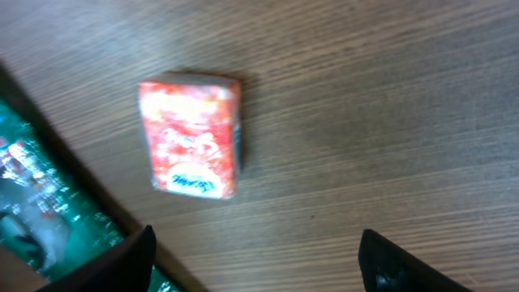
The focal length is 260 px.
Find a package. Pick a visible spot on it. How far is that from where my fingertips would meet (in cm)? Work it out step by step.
Where the fingertips would meet: at (256, 241), depth ≈ 9.5 cm
Package: at (188, 101), depth ≈ 14.4 cm
Ahead = object depth - fingertip depth = 14.4 - 9.5 = 4.9 cm
Right of the fingertips ≈ -3.7 cm
Down from the fingertips ≈ -5.9 cm
Distance = √(ahead² + right² + down²) = √(4.9² + (-3.7)² + (-5.9)²) = 8.5 cm
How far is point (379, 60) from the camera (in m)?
0.15
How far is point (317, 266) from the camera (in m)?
0.22
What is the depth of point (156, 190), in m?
0.21
